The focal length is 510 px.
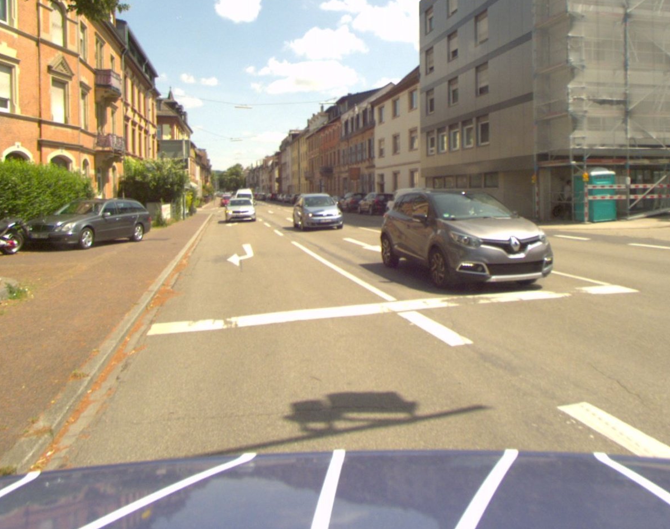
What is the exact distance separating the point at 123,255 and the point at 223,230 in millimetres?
10442

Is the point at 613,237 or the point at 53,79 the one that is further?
the point at 53,79

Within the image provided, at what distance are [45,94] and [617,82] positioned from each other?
24.2 metres

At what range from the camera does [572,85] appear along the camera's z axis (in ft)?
65.2

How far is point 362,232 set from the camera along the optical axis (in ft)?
66.5

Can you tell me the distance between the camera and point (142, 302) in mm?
8156

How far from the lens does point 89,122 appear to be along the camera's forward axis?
983 inches

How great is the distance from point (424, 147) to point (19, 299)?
96.8 ft

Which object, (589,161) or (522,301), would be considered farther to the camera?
(589,161)

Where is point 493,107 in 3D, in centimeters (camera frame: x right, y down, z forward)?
(817, -808, 2522)

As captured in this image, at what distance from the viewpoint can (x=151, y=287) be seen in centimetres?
957

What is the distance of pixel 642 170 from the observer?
23207mm

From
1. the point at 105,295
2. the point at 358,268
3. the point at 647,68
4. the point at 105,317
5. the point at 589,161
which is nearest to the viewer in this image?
the point at 105,317

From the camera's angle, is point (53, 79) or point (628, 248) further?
point (53, 79)

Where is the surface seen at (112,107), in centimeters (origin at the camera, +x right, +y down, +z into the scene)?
(-1311, -927, 2913)

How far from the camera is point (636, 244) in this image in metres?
14.2

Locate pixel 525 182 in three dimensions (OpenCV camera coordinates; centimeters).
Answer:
(962, -418, 2520)

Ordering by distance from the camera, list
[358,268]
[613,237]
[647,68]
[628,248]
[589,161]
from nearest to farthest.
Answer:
[358,268], [628,248], [613,237], [647,68], [589,161]

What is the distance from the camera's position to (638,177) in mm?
23499

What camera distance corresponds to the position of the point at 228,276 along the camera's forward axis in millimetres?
10985

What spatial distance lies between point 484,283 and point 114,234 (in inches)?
482

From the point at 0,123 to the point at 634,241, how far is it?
22.2 meters

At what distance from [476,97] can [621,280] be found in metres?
20.3
